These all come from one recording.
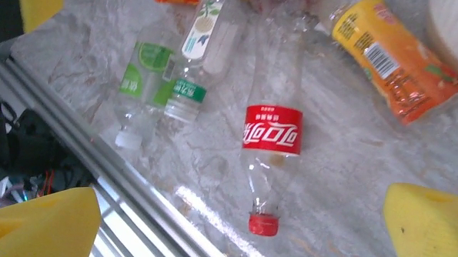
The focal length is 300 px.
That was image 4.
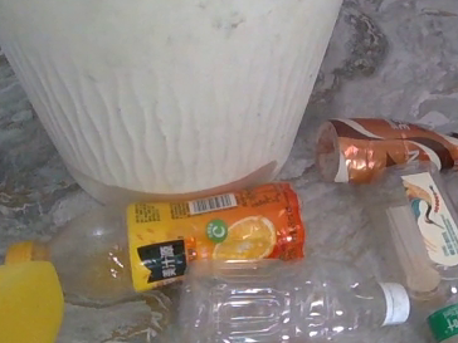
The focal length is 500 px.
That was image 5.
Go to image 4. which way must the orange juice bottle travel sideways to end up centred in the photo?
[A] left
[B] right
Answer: A
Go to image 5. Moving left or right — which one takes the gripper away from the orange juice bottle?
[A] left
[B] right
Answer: B
